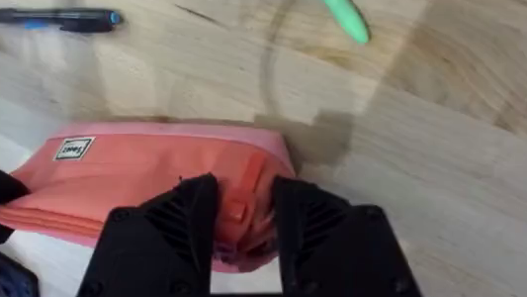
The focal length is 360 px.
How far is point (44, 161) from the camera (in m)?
0.276
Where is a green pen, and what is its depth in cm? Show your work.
Position in the image: (342, 11)
Opposite edges: (335, 18), (355, 4)
Size in pixels = sqrt((355 - 335)**2 + (18 - 4)**2) = 24 px
Real size ~ 1.2 cm
Depth = focal length * real size / size in pixels = 360 * 1.2 / 24 = 18.0 cm
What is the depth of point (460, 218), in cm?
22.0
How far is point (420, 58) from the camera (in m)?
0.193
